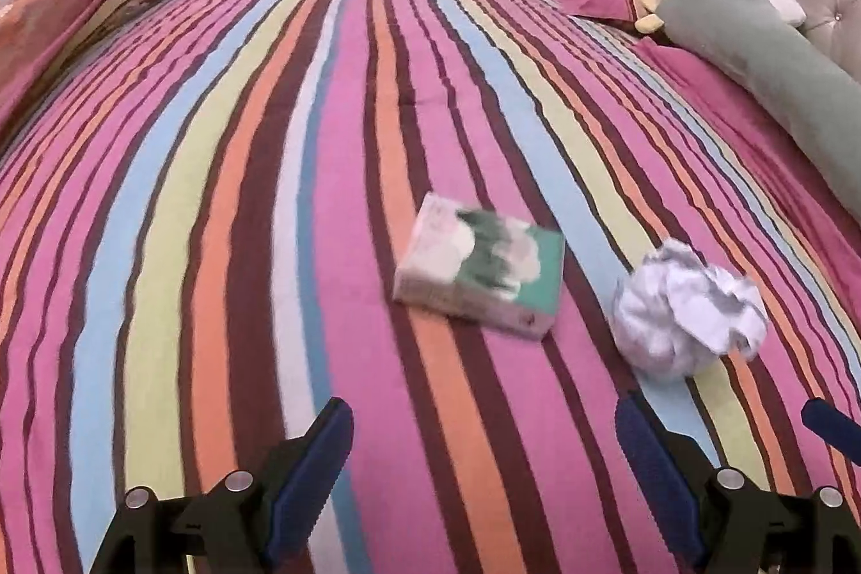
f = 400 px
Before I do anything, I need to know how wide the small tissue packet at (474, 263) is. Give it in mm.

68

Give me the depth of the striped bedspread at (190, 231). Give it in mm.

161

